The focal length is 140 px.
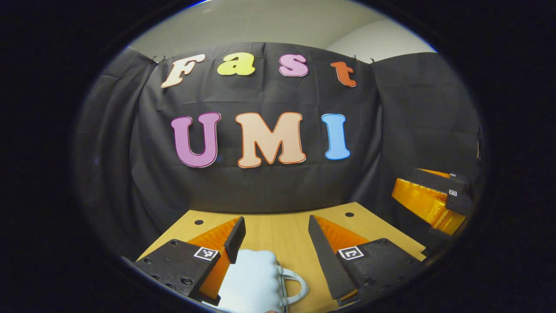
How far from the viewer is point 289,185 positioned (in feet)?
2.391

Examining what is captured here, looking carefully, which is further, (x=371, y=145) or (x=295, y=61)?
(x=371, y=145)

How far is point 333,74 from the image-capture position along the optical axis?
0.647 metres

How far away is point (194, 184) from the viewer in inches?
25.40

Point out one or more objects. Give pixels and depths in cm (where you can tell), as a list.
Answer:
- wooden desk (278,230): 55.7 cm
- pale blue suitcase (252,280)
- white handle (295,284)

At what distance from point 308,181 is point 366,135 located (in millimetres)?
521

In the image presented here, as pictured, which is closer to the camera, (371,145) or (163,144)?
(163,144)

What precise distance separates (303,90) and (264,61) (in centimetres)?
28.7

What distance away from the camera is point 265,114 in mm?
634

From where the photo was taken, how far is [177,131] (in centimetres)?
57.1

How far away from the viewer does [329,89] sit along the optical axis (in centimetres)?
66.5

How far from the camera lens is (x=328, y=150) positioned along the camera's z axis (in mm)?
727

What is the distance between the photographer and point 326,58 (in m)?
0.618

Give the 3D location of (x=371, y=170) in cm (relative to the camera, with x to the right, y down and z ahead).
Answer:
(60.9, 8.1, 75.4)

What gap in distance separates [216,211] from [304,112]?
30.96 inches

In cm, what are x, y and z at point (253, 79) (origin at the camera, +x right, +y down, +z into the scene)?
(-12.3, -45.3, 58.6)

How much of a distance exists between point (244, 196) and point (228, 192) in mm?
87
